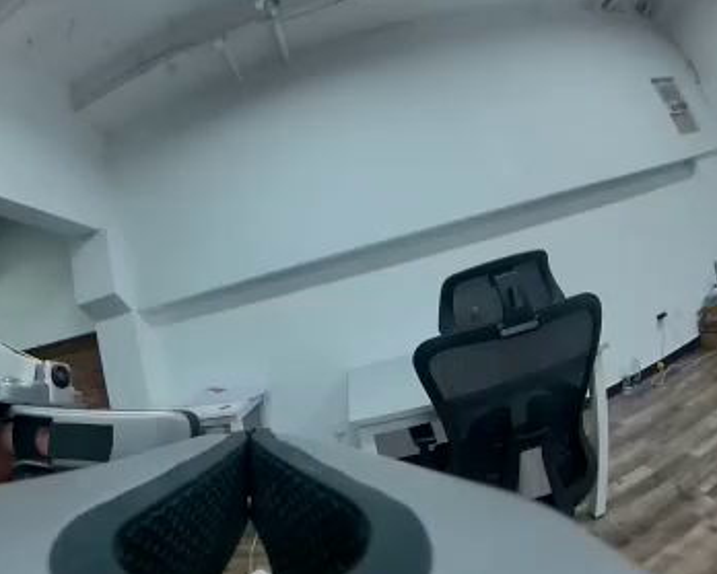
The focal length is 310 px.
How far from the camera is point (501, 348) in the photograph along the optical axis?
78.9 cm

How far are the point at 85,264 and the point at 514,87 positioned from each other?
132.17 inches

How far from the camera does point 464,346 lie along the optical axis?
80.1cm

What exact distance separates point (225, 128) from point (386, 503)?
235.5 centimetres

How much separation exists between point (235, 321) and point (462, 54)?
8.347 ft

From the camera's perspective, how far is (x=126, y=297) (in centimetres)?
173.0

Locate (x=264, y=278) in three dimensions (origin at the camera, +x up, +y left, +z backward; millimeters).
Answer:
(51, 591, -1924)

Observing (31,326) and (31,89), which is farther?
(31,326)

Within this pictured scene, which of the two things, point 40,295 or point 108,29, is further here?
point 40,295

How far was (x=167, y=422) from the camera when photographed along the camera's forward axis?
126 millimetres

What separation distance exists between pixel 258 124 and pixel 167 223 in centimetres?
95.6

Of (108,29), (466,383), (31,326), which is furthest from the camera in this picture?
(31,326)

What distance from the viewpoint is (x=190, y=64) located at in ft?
5.484

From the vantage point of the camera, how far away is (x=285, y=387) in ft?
6.475

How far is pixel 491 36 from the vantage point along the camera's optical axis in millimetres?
2071

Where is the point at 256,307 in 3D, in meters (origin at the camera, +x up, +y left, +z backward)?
(-0.141, 0.660, -1.964)

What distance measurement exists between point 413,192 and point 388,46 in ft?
3.826

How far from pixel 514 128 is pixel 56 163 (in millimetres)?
3076

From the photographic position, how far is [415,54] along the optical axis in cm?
202.4

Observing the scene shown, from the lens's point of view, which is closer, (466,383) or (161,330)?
(466,383)

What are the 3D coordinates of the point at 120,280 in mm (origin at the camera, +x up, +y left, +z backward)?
(32, 1594, -1691)

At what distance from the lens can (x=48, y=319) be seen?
1733mm

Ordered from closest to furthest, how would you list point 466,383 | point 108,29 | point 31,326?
point 466,383, point 108,29, point 31,326
